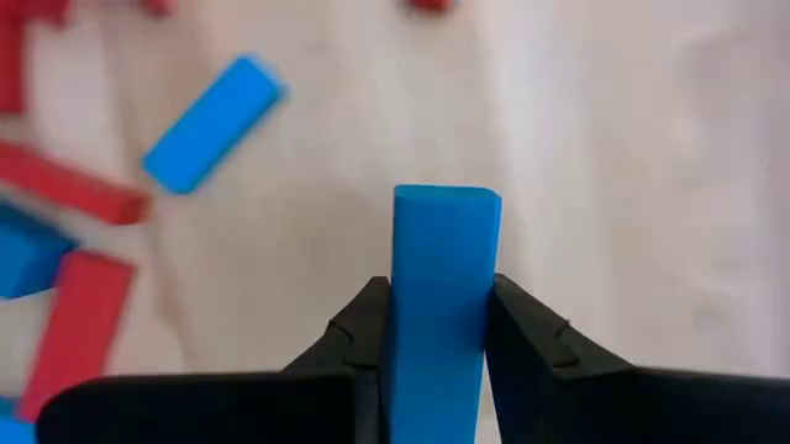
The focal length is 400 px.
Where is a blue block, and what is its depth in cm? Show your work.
Position in the image: (190, 149)
Edges: (160, 182), (265, 70)
Apparent span = sqrt((265 - 160)^2 + (182 - 70)^2) = 154 px
Physical span: about 7.3 cm
Depth = focal length * physical span / apparent span = 400 * 7.3 / 154 = 19.0 cm
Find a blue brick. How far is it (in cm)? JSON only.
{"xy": [37, 246], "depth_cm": 18.2}
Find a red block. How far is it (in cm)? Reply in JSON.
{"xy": [94, 278], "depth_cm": 19.0}
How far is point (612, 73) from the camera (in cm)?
21.0
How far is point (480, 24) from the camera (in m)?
0.204
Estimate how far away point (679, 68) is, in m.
0.211
